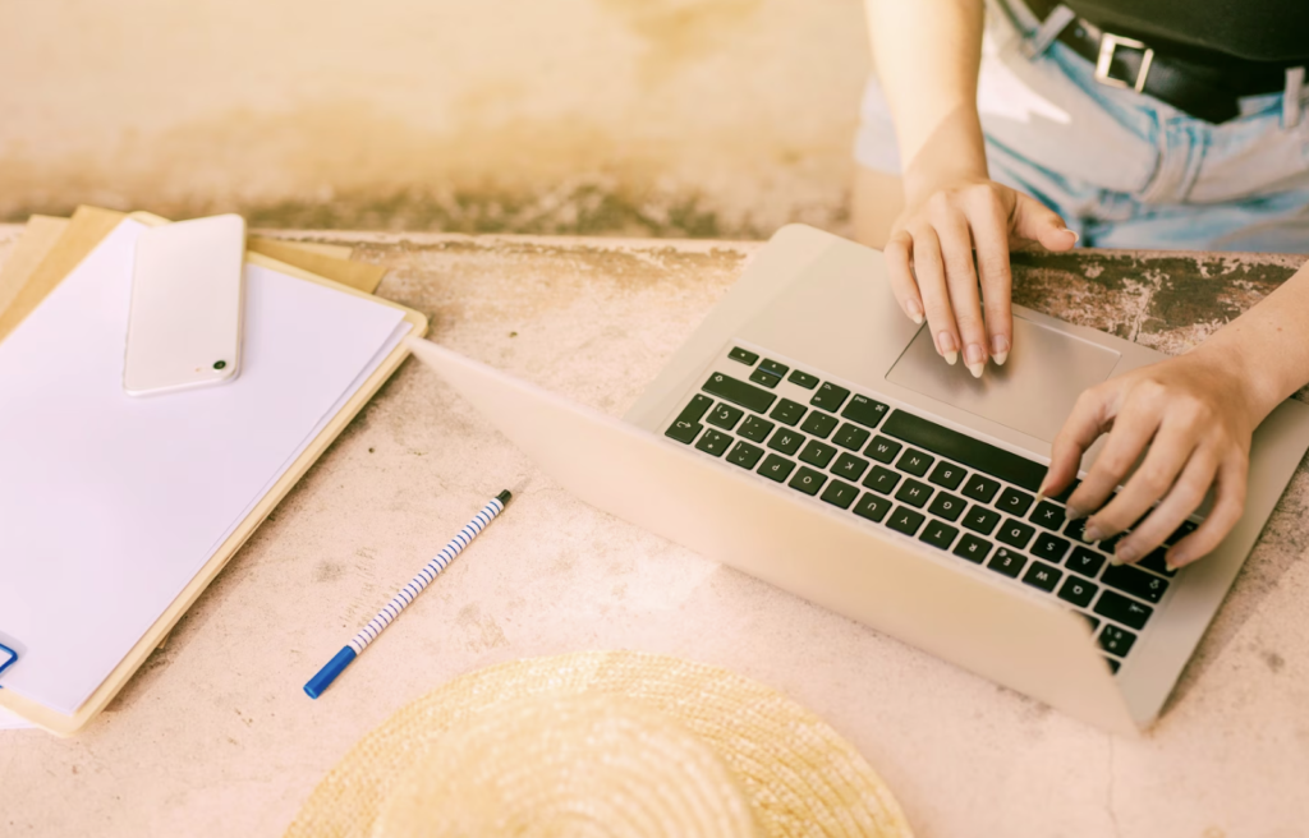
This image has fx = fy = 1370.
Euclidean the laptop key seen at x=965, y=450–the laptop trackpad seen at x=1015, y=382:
2.3 in
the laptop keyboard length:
10.1 in
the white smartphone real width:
2.6 in
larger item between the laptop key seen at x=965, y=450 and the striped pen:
the striped pen
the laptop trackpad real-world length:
4.7 in
